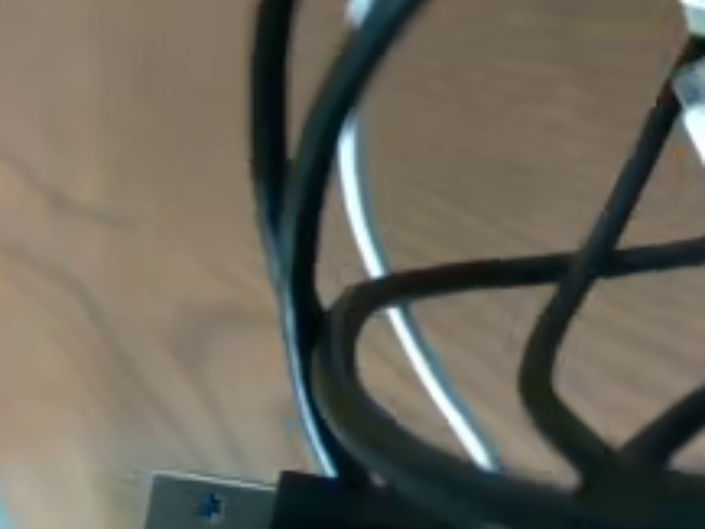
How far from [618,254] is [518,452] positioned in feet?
0.200

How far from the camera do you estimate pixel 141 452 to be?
1.653 ft

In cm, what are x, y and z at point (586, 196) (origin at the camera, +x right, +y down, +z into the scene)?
(4.9, -1.4, 21.8)

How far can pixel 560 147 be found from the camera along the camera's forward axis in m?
0.224

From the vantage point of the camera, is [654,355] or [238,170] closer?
[654,355]

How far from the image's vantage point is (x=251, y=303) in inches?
14.96

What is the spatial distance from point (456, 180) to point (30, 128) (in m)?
0.443

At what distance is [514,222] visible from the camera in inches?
9.45

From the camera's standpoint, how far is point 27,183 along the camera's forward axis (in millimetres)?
670

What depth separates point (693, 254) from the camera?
0.622 ft

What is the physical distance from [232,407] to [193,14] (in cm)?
14.5

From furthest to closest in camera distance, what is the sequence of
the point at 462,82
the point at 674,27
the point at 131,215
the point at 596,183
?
the point at 131,215, the point at 462,82, the point at 596,183, the point at 674,27

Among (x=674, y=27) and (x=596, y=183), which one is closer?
(x=674, y=27)

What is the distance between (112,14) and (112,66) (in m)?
0.022

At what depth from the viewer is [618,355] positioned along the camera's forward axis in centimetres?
21.0

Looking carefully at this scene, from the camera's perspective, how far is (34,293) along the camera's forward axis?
0.672 metres

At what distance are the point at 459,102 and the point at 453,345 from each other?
0.198ft

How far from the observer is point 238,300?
39.2cm

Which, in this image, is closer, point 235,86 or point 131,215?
point 235,86

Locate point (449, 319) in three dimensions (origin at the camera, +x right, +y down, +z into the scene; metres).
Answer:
(0.025, 0.014, 0.268)

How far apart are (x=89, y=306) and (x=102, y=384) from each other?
4.1cm

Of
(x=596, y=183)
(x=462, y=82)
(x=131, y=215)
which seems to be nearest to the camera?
(x=596, y=183)

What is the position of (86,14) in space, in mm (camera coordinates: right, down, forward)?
(-119, -116, 541)
